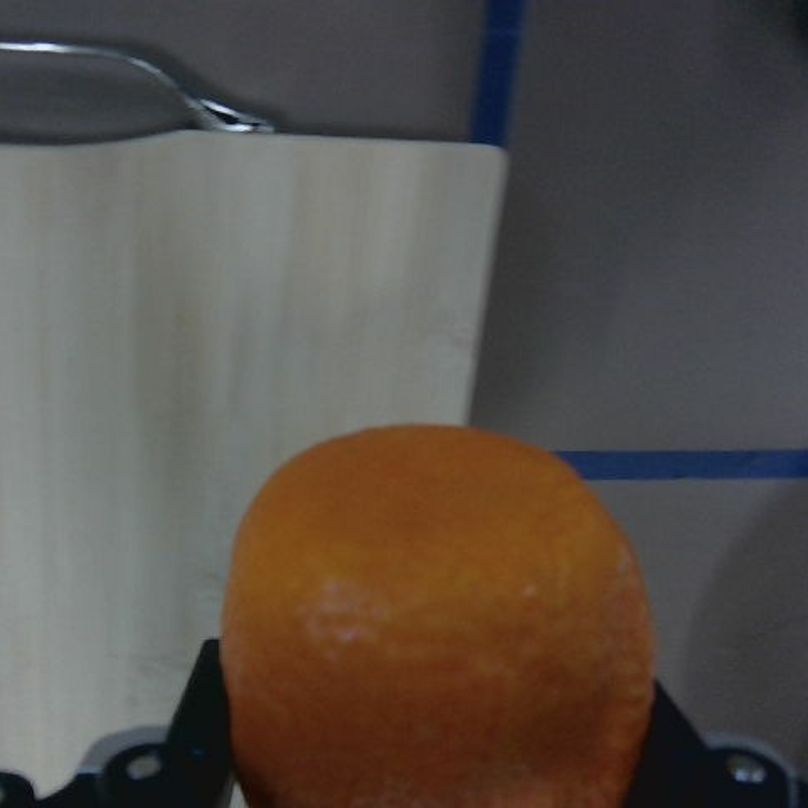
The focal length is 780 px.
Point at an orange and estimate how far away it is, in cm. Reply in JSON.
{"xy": [438, 640], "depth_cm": 10.7}
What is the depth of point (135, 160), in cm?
19.6
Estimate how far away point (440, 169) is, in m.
0.203
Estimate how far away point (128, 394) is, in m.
0.214
